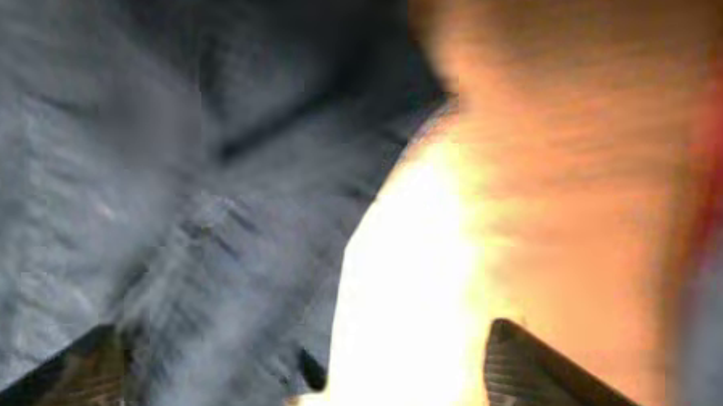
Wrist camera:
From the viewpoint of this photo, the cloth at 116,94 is 0.150 meters away.
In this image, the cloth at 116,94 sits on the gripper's left.
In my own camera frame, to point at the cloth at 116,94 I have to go up.
